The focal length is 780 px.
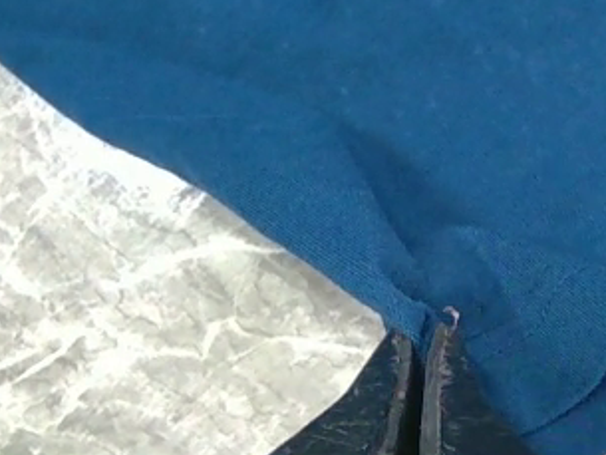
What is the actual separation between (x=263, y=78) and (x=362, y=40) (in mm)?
32

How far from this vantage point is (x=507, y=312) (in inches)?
8.39

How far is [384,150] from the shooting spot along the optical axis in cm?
23.4

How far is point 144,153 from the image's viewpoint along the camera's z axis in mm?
243

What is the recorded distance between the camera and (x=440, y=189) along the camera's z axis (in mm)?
231

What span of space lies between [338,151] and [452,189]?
0.116 feet

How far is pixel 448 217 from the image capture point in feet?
0.755

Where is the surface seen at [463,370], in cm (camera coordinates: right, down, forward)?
(2.5, 2.2, 11.8)

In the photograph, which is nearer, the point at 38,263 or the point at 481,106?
the point at 481,106

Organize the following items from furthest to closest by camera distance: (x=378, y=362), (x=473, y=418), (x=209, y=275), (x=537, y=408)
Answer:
(x=209, y=275) → (x=537, y=408) → (x=378, y=362) → (x=473, y=418)

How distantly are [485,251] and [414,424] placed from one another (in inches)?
5.06

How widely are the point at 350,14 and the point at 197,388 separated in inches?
4.92

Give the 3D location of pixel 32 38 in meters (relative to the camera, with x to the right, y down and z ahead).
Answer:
(-0.080, -0.057, 0.255)

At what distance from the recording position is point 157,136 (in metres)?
0.239

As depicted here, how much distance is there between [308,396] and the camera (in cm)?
24.8

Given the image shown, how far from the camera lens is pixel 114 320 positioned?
259 millimetres

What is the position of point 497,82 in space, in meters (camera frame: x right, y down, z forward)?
(0.058, -0.043, 0.228)

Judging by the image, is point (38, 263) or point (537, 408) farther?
point (38, 263)

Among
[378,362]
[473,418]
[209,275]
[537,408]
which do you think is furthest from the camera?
[209,275]

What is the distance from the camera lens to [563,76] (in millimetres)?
224

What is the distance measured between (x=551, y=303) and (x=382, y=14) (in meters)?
0.099

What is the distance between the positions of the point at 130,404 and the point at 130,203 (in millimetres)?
64

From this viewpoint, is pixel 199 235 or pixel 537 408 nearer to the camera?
pixel 537 408
